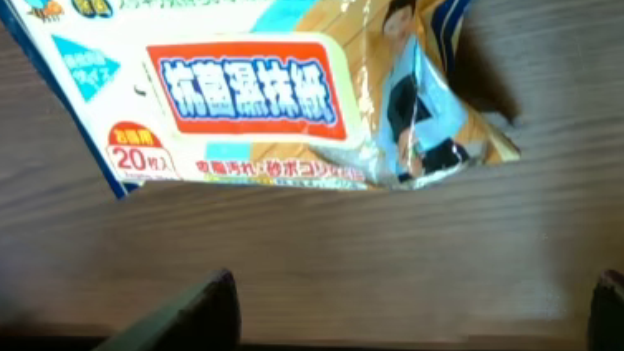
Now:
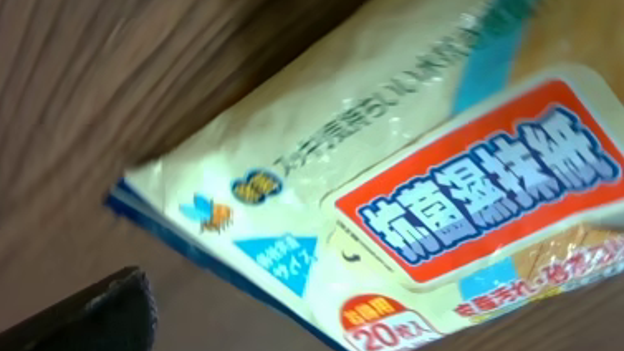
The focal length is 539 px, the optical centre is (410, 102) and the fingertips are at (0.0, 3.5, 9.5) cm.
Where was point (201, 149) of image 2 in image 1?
out of view
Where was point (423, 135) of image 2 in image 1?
[228, 33]
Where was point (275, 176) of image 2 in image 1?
[110, 5]
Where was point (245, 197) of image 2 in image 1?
[79, 8]
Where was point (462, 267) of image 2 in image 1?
[214, 135]
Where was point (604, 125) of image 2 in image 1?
[337, 87]
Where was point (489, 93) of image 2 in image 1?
[279, 29]
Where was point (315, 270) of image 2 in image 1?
[107, 88]
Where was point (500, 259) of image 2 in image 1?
[242, 141]
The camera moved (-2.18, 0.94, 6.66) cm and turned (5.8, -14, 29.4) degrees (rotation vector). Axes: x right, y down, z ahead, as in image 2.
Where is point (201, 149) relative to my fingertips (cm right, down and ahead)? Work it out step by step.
In image 1: out of view, so can't triangulate
Estimated depth ≈ 17.0 cm
Right of the camera = (x − centre x) × depth ÷ focal length = (201 − 410) × 17.0 ÷ 539 = -6.6 cm
Down from the camera = (y − centre y) × depth ÷ focal length = (149 − 102) × 17.0 ÷ 539 = 1.5 cm
From the fingertips = (right, down, depth) − fingertips = (-6.6, 1.5, 17.0) − (0.0, 3.5, 9.5) = (-6.6, -2.0, 7.5) cm
Would the fingertips close on that exact spot? no
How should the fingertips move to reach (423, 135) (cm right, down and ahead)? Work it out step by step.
In image 1: (228, 33)
Lens distortion: small
Corrected for the turn = (228, 33) rotated by (-5.8, 14, -29.4) degrees = (365, 149)
Parallax in x = 365 − 423 = -58 px
Pixels from centre = 365 − 410 = -45 px
Depth = (focal length × move right − pixels from centre × move ahead) ÷ parallax = (539 × (-2.18) − (-45) × 6.66) ÷ (-58) = (-1175.02 − (-299.7)) ÷ (-58) = -875.32 ÷ (-58) = 15.1 cm
Right of the camera = (x − centre x) × depth ÷ focal length = (423 − 410) × 15.1 ÷ 539 = 0.4 cm
Down from the camera = (y − centre y) × depth ÷ focal length = (135 − 102) × 15.1 ÷ 539 = 0.9 cm
From the fingertips = (right, down, depth) − fingertips = (0.4, 0.9, 15.1) − (0.0, 3.5, 9.5) = (0.4, -2.6, 5.6) cm
Would the fingertips close on that exact spot? no
